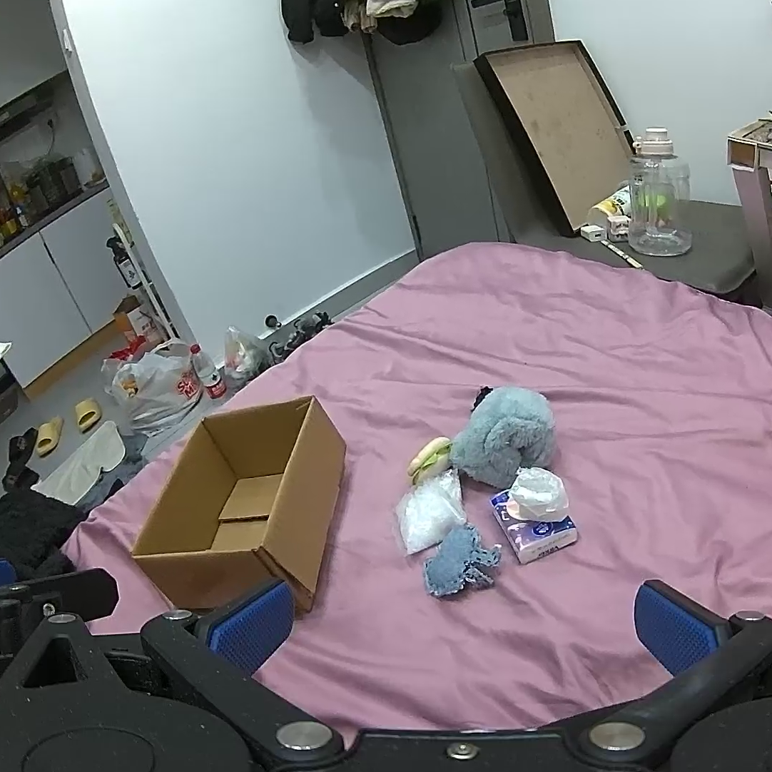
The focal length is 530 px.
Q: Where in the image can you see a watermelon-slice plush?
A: No watermelon-slice plush visible.
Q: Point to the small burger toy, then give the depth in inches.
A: 431,456, 19.2 inches
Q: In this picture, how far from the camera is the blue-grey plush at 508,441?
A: Roughly 17.9 inches.
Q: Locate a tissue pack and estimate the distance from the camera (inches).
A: 536,537, 16.3 inches
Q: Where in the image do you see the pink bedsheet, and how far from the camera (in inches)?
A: 661,384, 21.8 inches
